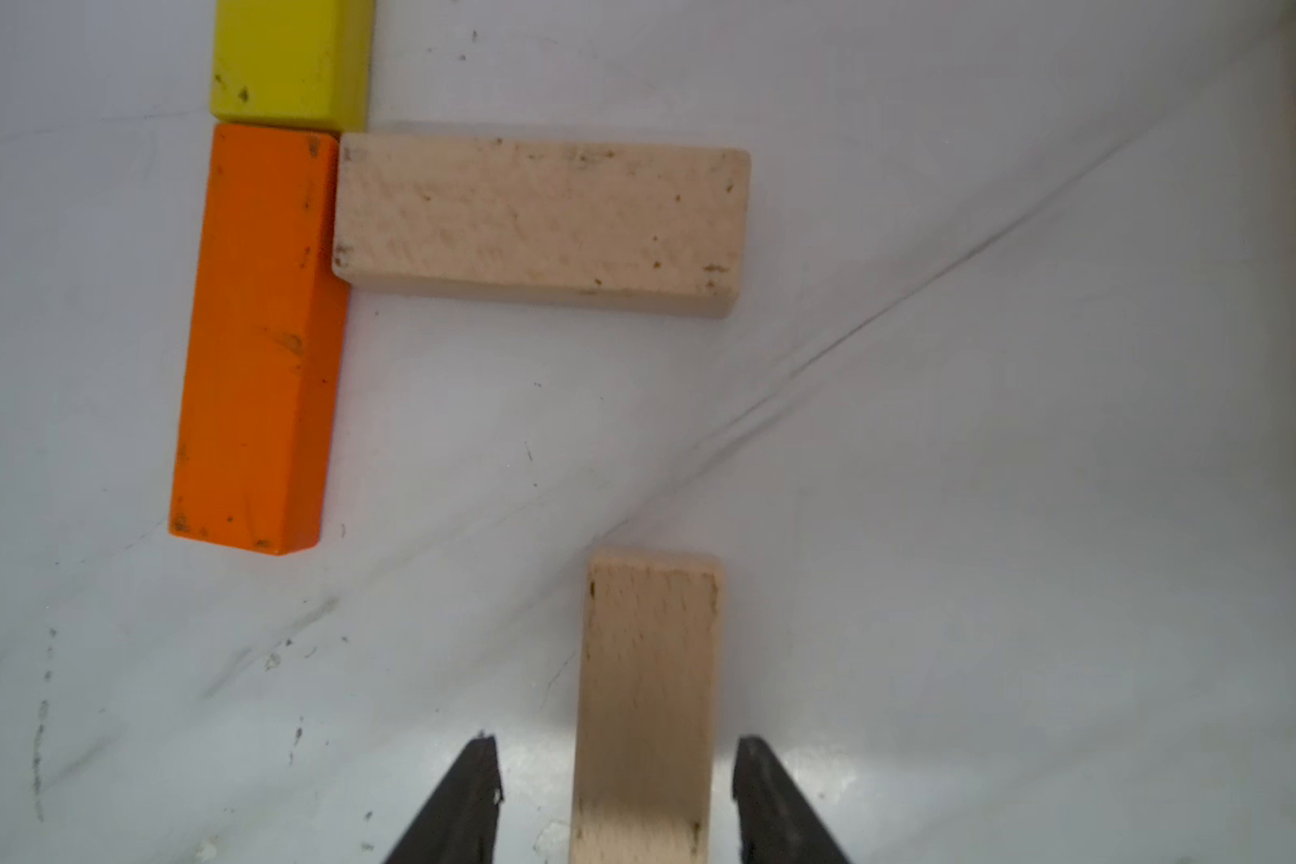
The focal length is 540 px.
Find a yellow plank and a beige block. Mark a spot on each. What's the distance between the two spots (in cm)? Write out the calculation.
Yellow plank: pixel (292, 52), depth ≈ 12.2 cm
Beige block: pixel (578, 224), depth ≈ 11.6 cm
Difference in the image plane ≈ 7.6 cm
Depth difference = 12.2 - 11.6 = 0.6 cm
Distance = √(difference in the image plane² + depth difference²) = √(7.6² + 0.6²) = 7.6 cm
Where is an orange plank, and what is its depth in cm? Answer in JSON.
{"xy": [270, 301], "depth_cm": 12.3}
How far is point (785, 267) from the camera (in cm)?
12.4
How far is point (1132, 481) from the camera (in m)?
0.117
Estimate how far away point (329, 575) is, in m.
0.136
